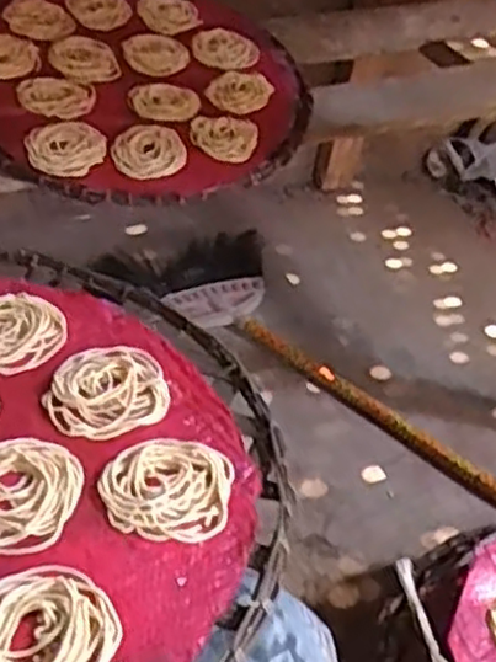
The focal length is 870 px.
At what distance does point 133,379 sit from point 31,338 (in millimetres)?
74

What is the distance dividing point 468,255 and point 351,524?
2.097 ft

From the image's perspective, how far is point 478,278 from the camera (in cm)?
140.8

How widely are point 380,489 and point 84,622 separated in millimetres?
666

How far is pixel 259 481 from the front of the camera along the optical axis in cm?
49.2

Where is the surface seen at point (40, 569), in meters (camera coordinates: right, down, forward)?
(-0.102, 0.117, 0.420)

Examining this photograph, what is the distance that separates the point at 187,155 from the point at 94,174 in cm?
10.2

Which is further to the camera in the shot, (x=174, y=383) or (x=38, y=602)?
(x=174, y=383)

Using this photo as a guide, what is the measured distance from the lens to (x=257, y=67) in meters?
0.987

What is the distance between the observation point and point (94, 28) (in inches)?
39.70

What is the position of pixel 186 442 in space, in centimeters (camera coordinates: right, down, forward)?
(-3.5, 6.4, 49.8)

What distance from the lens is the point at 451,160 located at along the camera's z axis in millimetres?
1639

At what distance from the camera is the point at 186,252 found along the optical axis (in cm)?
138.1

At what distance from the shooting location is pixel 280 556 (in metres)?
0.452

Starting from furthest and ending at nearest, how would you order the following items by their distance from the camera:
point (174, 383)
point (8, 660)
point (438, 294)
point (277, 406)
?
point (438, 294) > point (277, 406) > point (174, 383) > point (8, 660)

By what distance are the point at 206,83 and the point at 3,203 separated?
0.502 m

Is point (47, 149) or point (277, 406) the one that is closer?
point (47, 149)

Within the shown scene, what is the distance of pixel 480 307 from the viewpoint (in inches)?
53.02

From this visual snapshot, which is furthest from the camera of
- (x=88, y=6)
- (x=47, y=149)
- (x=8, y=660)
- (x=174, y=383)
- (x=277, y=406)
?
(x=277, y=406)

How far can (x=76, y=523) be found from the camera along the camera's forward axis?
0.448 meters

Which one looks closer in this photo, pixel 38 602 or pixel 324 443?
pixel 38 602

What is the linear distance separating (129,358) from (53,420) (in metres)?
0.063

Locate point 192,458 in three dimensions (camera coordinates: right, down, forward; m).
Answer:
(-0.031, 0.071, 0.486)
